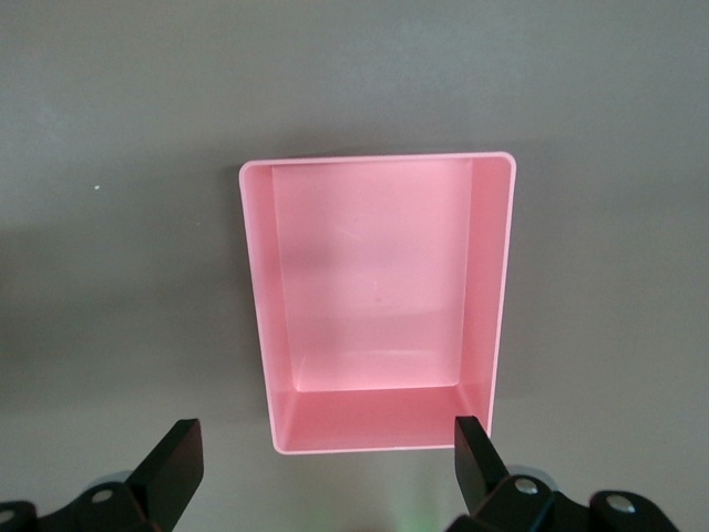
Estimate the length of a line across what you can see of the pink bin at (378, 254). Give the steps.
Actual size ~ 24.2 cm
Edge pixels: (256, 307), (501, 299)
Apparent size = sqrt((501 - 256)**2 + (307 - 299)**2) = 245 px
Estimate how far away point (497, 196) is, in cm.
40.6
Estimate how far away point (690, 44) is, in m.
0.42
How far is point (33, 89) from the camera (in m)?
0.43
